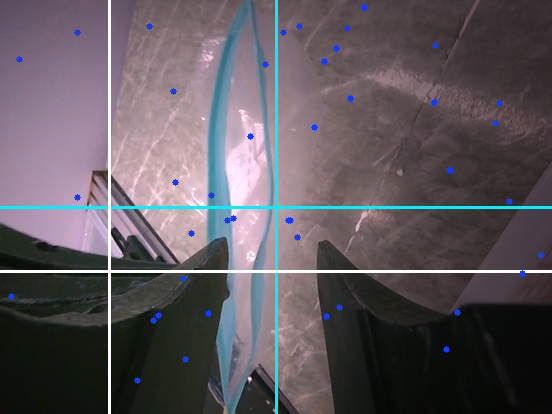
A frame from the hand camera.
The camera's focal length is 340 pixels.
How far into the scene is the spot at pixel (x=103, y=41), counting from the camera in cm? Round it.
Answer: 55
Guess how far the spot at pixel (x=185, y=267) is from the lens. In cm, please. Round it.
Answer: 11
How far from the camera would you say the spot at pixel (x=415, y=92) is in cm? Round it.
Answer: 25
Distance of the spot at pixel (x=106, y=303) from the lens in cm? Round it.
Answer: 8
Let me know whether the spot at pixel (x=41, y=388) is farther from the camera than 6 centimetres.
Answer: no
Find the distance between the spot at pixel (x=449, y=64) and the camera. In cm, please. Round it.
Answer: 23
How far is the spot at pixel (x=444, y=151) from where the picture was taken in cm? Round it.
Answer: 23
